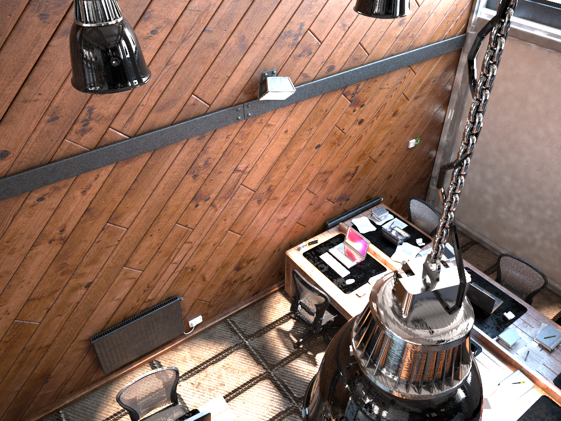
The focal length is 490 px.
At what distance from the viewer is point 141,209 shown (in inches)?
182

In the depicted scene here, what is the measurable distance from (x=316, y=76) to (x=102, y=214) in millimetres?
2554

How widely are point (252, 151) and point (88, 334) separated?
2559 mm

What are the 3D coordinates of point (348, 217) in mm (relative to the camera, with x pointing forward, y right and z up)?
(6681, 930, -102)

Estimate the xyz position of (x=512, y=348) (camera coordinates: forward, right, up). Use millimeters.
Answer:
(5009, 2392, -1421)

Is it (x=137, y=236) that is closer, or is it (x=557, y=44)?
(x=137, y=236)

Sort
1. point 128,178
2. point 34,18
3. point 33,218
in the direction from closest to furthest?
1. point 34,18
2. point 33,218
3. point 128,178

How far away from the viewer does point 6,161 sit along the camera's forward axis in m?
3.64

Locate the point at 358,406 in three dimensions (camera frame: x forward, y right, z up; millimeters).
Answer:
(1015, 162, -409)

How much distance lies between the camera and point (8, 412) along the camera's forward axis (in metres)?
4.93

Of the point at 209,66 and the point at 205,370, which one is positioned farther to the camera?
the point at 205,370

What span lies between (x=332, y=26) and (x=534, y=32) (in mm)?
2535

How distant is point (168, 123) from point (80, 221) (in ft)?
3.82

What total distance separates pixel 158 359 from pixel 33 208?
2616 millimetres

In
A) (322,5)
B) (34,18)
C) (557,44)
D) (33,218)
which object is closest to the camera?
(34,18)

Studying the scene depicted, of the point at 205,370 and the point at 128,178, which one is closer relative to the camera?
the point at 128,178

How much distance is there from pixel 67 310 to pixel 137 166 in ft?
5.31

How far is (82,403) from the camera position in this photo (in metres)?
5.35

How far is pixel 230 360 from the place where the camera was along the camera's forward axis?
578 centimetres

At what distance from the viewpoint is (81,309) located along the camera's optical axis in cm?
481

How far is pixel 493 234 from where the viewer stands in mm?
7185

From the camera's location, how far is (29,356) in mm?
4722

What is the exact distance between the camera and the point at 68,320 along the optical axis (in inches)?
188
